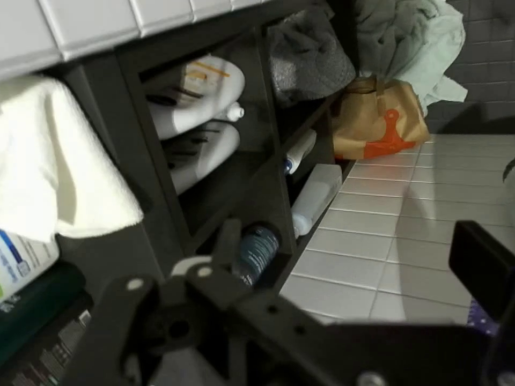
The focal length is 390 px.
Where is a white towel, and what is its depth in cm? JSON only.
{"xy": [15, 133], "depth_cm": 29.2}
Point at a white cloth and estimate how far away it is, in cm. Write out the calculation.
Position in the image: (411, 31)
Opposite edges: (359, 58), (457, 55)
Size in pixels = √((457 - 359)² + (58 - 55)²) = 98 px
Real size ≈ 25.0 cm
Depth = focal length × real size / size in pixels = 390 × 25.0 / 98 = 99.5 cm
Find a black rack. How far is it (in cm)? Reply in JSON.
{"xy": [247, 192], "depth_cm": 55.8}
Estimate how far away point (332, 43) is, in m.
0.746
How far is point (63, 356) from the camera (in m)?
0.456
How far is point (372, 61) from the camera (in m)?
1.002
